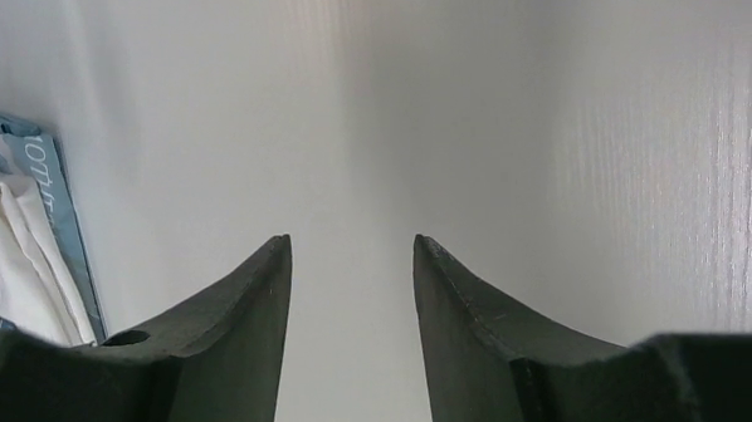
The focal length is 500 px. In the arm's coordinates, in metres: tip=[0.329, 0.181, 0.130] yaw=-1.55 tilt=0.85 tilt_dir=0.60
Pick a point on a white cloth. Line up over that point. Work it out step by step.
White cloth: at (13, 274)
Where the gripper would land: (478, 172)
Gap right in the image ≈ -0.386 m
Gap up in the image ≈ -0.117 m
Image right, in the arm's axes = (cos(yaw), sin(yaw)) = (cos(-1.55), sin(-1.55)) = (0.021, -1.000)
Image up, in the arm's axes = (-sin(yaw), cos(yaw)) = (1.000, 0.021)
Move = gap right · image right + gap up · image up = -0.386 · (0.021, -1.000) + (-0.117) · (1.000, 0.021) = (-0.125, 0.384) m
Goal = tip + move = (0.329, 0.181) + (-0.125, 0.384) = (0.204, 0.565) m
Length of the move = √((-0.125)² + 0.384²) = 0.404 m
Already lined up (within 0.02 m)? 0.404 ≥ 0.02, so no
